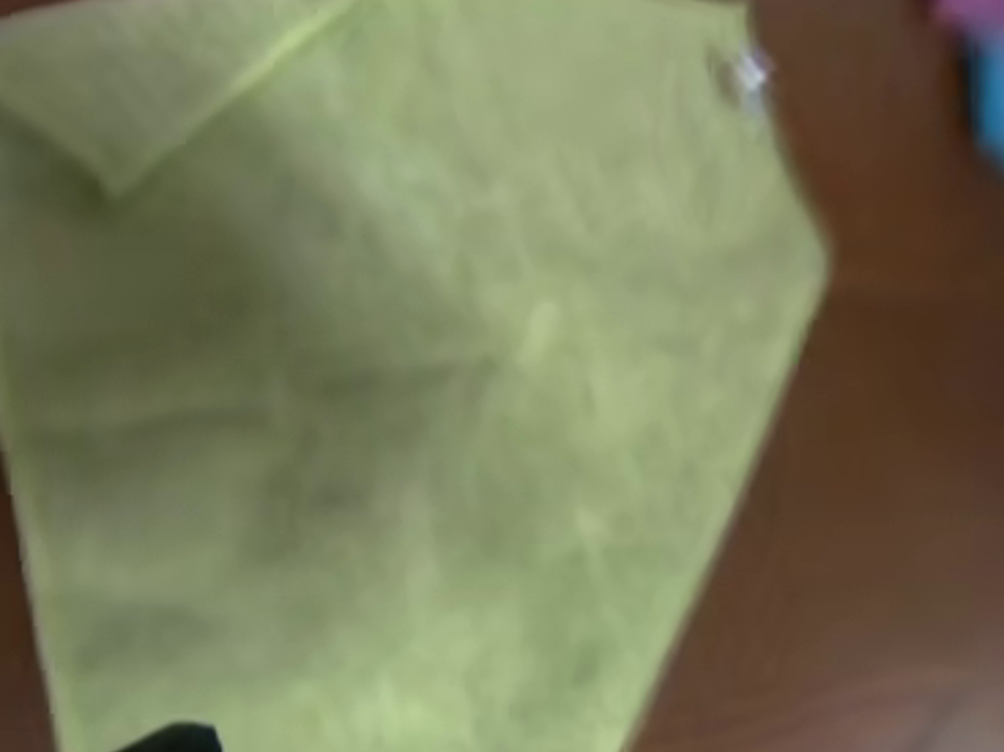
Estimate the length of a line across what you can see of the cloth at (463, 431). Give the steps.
Actual size ~ 25.5 cm
Edges: (21, 530), (793, 359)
Apparent size = sqrt((793 - 21)**2 + (530 - 359)**2) = 791 px
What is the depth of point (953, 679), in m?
0.367
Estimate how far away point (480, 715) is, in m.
0.249
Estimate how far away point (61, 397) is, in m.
0.207
